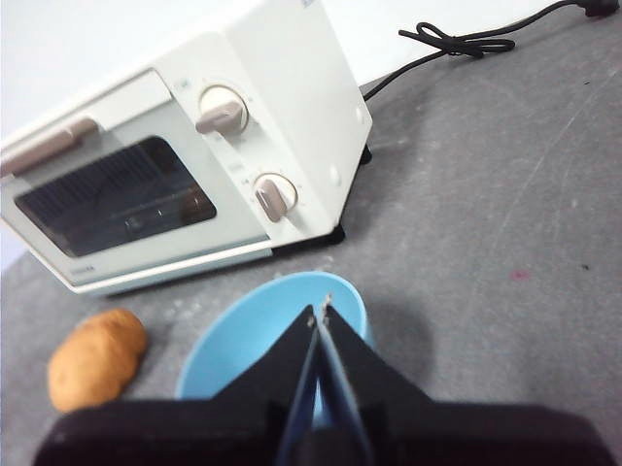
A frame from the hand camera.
Approach-axis distance from fingertips to the potato, please. Measure in millimetres. Roughly is fine.
182 millimetres.
from the fingertips, is the blue bowl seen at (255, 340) under 100 millimetres away
No.
For the next grasp on the potato, shift left or shift right?
Left.
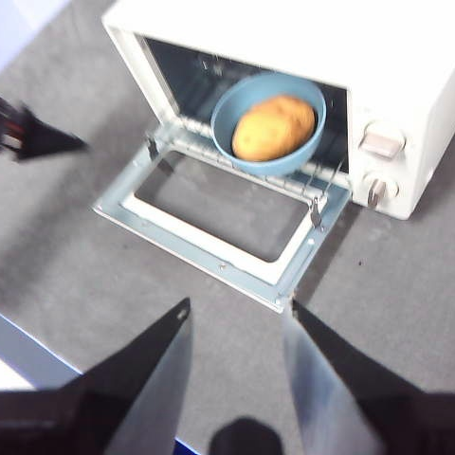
Approach-axis distance from fingertips to the smooth oval potato, please. Measure in millimetres. Roughly is fine.
326 millimetres.
For the next grasp on the smooth oval potato, shift left or shift right?
Right.
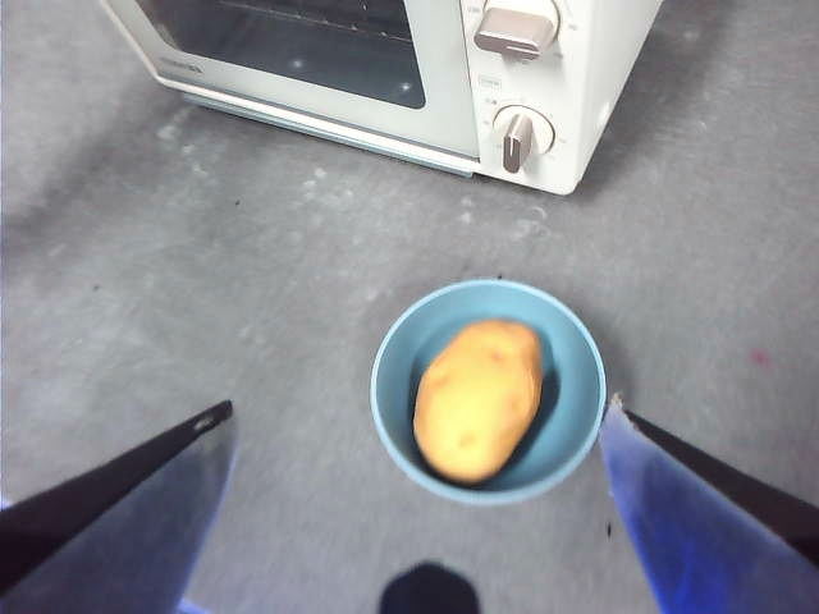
Approach-axis distance from fingertips to the bowl seen at (576, 404), please. Measure in millimetres. Roughly is fine.
158 millimetres.
For the next grasp on the bowl seen at (576, 404), shift left or shift right?
Right.
